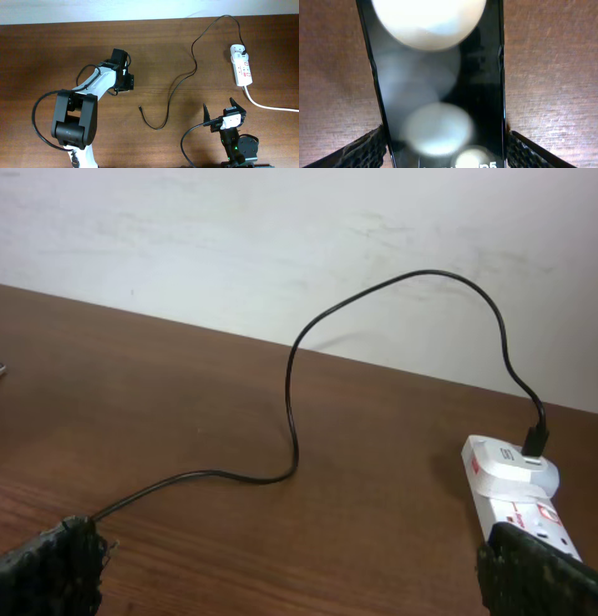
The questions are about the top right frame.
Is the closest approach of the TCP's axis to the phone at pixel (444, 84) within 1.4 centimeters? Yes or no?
No.
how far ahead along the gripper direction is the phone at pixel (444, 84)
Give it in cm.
0.6 centimeters.
